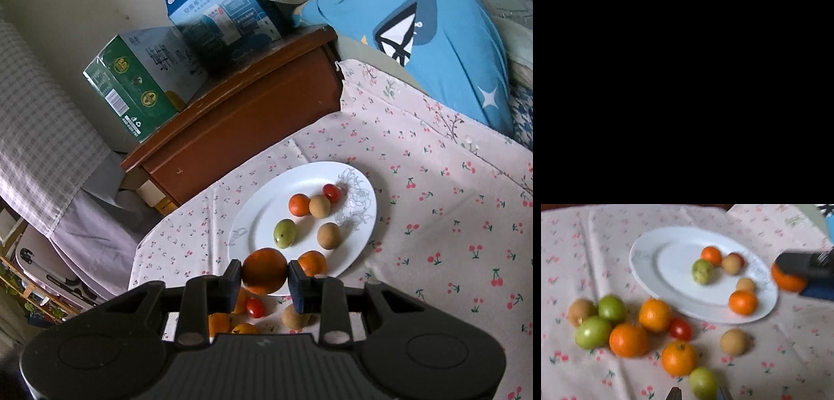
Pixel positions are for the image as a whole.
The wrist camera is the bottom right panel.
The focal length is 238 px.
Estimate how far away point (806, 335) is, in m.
0.292
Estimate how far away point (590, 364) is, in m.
0.188
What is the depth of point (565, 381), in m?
0.170
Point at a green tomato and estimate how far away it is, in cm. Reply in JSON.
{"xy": [703, 383], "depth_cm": 18.8}
